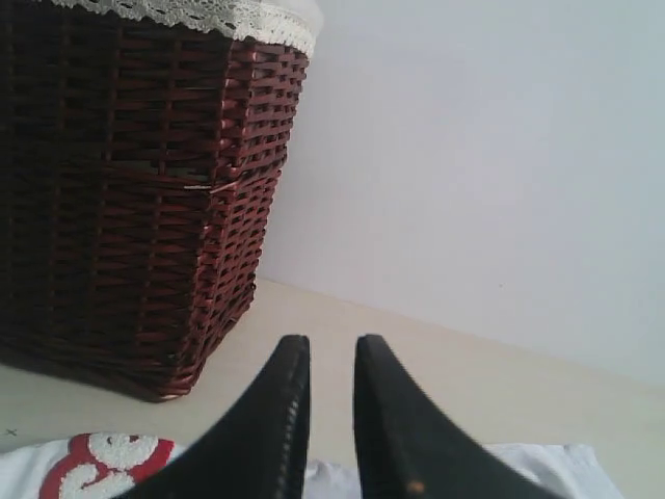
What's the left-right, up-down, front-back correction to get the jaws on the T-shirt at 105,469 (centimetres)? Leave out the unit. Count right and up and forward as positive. -14.4, -19.1, 16.0
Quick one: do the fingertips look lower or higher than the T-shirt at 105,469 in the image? higher
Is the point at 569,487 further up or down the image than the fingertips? down
